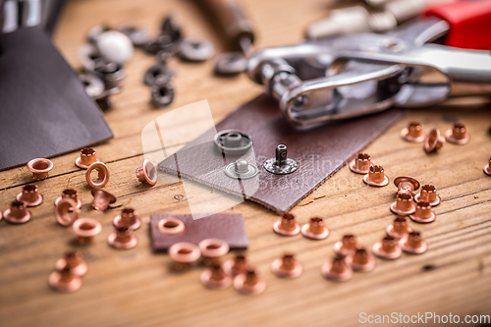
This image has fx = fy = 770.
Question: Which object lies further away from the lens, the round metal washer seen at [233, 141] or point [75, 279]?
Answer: The round metal washer seen at [233, 141]

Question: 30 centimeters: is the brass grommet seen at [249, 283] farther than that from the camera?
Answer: No

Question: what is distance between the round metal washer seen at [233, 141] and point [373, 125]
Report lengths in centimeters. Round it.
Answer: 6 centimeters

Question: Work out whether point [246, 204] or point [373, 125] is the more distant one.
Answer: Point [373, 125]

